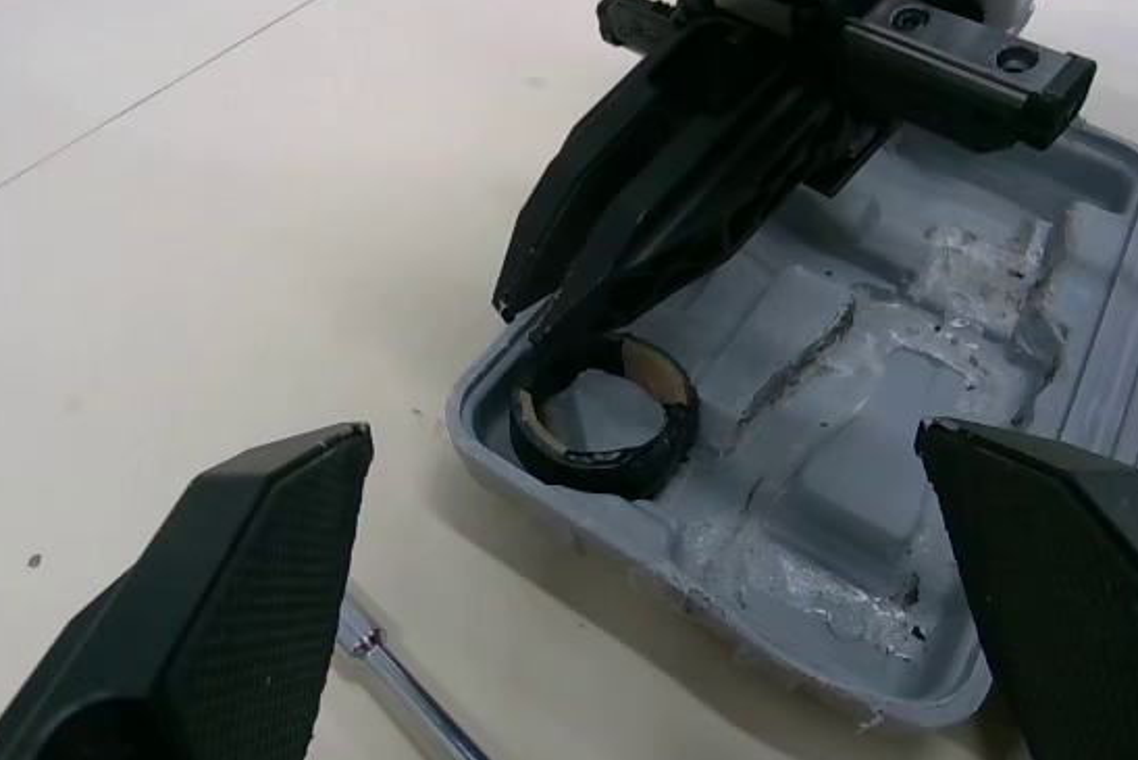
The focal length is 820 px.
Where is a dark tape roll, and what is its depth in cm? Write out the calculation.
Position in the image: (635, 471)
Edges: (512, 396), (696, 429)
Apparent size = √((696 - 512)² + (429 - 396)²) = 187 px
Real size ≈ 4.1 cm
Depth = focal length × real size / apparent size = 820 × 4.1 / 187 = 18.0 cm
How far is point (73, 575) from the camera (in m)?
0.19
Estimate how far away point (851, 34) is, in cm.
13.9
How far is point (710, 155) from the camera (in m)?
0.15
